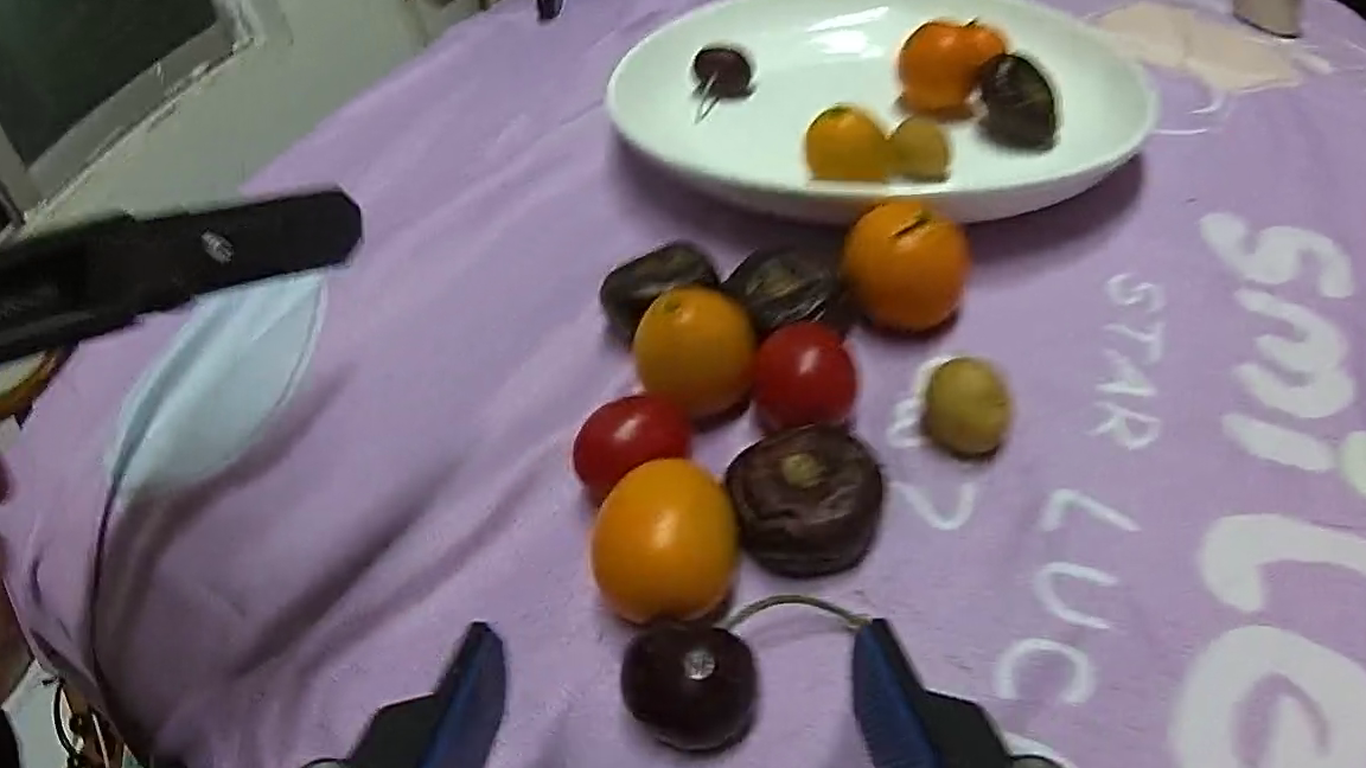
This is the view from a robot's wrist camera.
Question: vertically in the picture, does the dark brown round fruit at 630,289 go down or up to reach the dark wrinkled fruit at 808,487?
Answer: down

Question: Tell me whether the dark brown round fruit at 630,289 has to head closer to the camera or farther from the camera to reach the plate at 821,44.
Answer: farther

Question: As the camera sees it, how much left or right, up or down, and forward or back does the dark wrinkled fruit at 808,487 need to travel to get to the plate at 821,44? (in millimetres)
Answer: 49 to the right / 241 up / 191 forward

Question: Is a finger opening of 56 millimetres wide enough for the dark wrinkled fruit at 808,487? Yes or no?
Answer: yes

